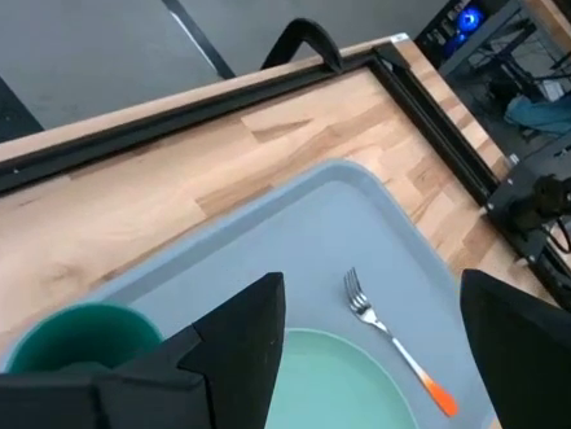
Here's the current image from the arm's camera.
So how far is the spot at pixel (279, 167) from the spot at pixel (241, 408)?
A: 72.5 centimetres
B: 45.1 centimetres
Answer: B
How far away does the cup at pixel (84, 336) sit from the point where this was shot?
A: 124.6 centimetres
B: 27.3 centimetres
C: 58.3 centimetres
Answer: B
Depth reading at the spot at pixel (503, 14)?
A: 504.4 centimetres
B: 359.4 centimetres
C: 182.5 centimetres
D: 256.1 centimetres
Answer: C
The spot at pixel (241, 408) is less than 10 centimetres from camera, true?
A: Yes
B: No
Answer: A
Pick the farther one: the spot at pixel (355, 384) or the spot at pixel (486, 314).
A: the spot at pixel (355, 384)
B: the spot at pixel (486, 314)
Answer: A
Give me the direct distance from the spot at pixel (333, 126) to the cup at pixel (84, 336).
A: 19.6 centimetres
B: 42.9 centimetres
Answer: B
